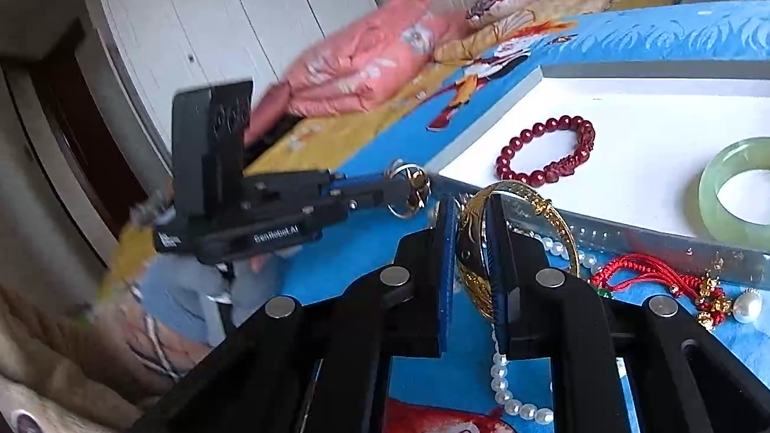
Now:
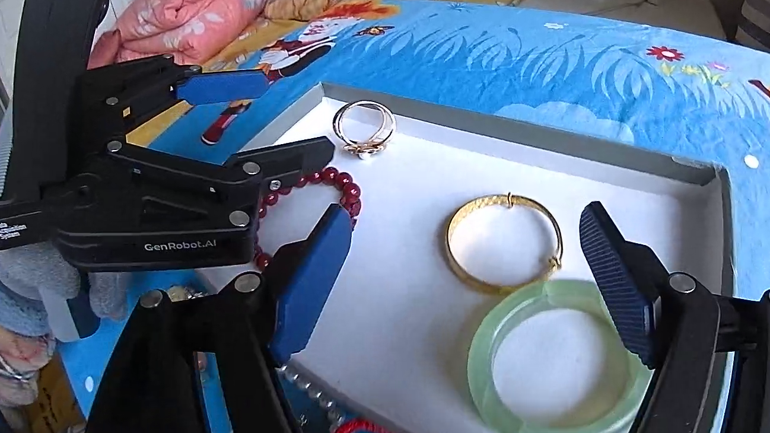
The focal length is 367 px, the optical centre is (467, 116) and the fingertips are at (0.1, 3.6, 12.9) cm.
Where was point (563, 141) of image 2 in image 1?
[729, 67]
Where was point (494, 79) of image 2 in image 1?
[670, 52]
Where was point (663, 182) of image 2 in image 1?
out of view
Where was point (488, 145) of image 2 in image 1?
[678, 85]
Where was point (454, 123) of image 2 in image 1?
[651, 73]
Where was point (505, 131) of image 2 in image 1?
[687, 70]
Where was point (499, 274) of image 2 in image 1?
[706, 156]
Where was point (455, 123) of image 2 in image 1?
[652, 73]
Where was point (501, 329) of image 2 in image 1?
[718, 171]
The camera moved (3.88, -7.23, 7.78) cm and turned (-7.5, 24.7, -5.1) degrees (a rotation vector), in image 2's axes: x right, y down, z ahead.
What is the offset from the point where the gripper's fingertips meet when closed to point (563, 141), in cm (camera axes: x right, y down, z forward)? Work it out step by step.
Same point in image 1: (729, 67)
Lens distortion: significant, but it mostly cancels in the depth
Without the rotation = (729, 67) rotated by (7.5, -24.7, 5.1) degrees = (545, 43)
Disparity in y = 43 - 141 = -98 px
Pixels from centre = 43 - 116 = -73 px
Depth = (focal length * move down - pixels from centre * move ahead) / disparity = (367 * (-7.23) - (-73) * 7.78) / (-98) = (-2653.41 - (-567.94)) / (-98) = -2085.47 / (-98) = 21.3 cm
Right of the camera: about 5.7 cm
Down from the camera: about 1.5 cm
Offset = (right, down, depth) - fingertips = (5.7, 1.5, 21.3) - (0.1, 3.6, 12.9) = (5.6, -2.1, 8.4) cm
Is that point where the fingertips would close? no
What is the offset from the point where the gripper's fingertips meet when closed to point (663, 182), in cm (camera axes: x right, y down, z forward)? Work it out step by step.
Same point in image 1: out of view, so can't triangulate
Depth by eye: about 18.8 cm
Right of the camera: about 11.3 cm
Down from the camera: about 3.8 cm
Offset = (right, down, depth) - fingertips = (11.3, 3.8, 18.8) - (0.1, 3.6, 12.9) = (11.2, 0.2, 5.9) cm
Is that point where the fingertips would close? no
